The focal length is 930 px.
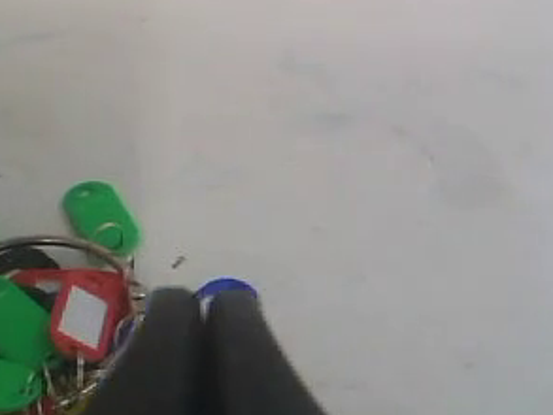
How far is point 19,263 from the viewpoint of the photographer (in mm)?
347

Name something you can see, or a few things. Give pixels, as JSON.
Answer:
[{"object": "blue tag", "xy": [225, 285]}]

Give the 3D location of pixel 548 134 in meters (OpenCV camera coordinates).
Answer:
(0.117, -0.032, 0.413)

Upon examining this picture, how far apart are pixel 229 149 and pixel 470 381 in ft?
0.490

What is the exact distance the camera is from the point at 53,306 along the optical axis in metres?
0.321

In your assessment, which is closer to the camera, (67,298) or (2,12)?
(67,298)

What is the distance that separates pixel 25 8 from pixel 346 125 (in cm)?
20.9

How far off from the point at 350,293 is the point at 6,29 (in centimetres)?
26.1

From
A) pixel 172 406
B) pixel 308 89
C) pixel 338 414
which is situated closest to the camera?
pixel 172 406

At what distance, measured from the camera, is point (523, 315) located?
338 millimetres

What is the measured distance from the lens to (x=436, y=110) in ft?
1.404

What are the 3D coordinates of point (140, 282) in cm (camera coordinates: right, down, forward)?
(-5.1, 2.8, 35.1)

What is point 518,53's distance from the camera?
1.514 feet

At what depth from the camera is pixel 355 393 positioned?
1.031 ft

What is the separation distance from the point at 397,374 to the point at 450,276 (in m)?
0.050

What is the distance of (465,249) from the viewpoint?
362 millimetres

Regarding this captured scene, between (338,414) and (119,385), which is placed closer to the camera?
(119,385)

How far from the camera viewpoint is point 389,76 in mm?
449
